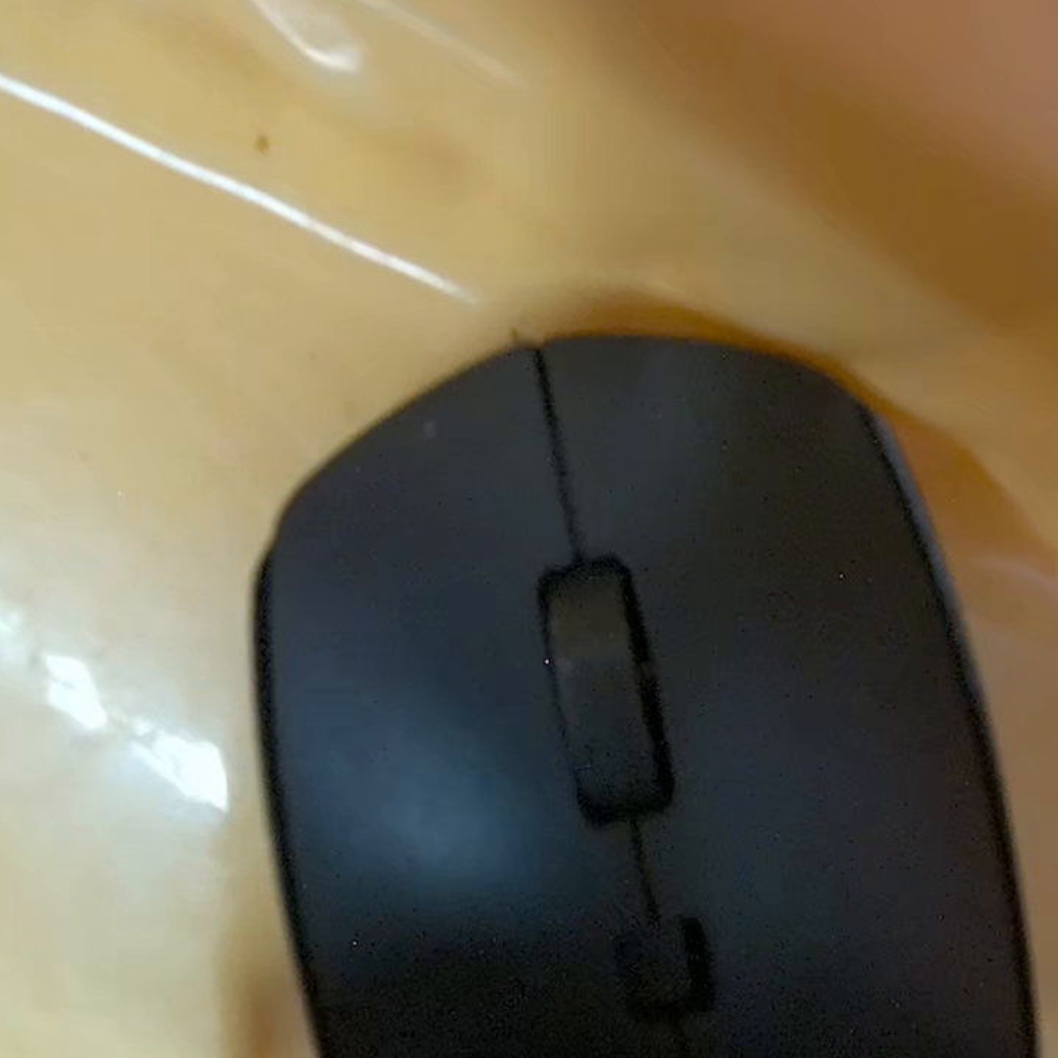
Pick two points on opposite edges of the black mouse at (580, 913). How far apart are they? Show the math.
Physical span ≈ 5.9 cm
Opposite edges: (302, 975), (1005, 821)
Apparent span = √((1005 - 302)² + (975 - 821)²) = 720 px
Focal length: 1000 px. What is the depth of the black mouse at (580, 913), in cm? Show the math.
Depth = focal length · physical span / apparent span = 1000 · 5.9 / 720 = 8.2 cm
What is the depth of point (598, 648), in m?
0.080
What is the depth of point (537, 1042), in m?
0.081
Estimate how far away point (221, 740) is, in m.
0.099
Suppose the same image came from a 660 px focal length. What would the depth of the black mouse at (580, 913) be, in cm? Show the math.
Depth = focal length · physical span / apparent span = 660 · 5.9 / 720 = 5.4 cm
